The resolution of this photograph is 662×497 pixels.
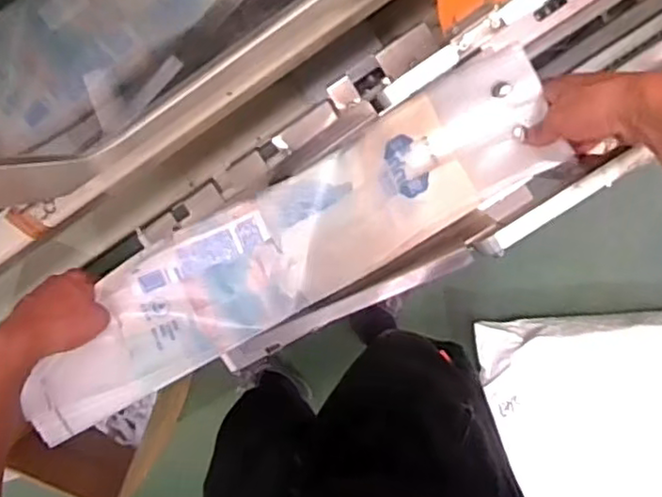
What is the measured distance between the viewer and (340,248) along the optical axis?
2.245 ft

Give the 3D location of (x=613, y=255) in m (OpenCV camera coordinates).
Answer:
(0.585, 0.015, 1.406)

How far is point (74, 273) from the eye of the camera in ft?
1.99

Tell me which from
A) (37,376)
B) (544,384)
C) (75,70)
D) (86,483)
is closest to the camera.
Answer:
(37,376)

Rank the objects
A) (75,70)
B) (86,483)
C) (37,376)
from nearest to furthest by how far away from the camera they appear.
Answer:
1. (37,376)
2. (75,70)
3. (86,483)

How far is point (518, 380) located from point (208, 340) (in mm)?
879

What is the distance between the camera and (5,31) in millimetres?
618

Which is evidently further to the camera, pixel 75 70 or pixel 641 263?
pixel 641 263

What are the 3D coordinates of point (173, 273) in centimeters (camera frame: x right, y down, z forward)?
(-15.7, 2.5, 65.0)

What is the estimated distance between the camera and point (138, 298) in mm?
651

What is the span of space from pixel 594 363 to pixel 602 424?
0.371 ft

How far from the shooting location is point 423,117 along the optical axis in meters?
0.65

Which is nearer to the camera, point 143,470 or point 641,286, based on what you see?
point 143,470

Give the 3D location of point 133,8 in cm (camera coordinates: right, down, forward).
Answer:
(-20.2, -24.4, 66.3)

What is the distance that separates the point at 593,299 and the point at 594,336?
138 millimetres

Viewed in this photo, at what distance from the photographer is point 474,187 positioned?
0.61 meters

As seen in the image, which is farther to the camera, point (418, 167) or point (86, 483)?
point (86, 483)

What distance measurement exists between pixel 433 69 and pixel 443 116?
3.41 inches

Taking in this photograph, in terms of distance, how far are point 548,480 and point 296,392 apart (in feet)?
1.71

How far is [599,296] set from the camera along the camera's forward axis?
4.688 ft

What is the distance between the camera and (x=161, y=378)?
638 mm

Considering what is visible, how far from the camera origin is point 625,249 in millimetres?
1400

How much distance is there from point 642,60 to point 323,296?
0.48 m
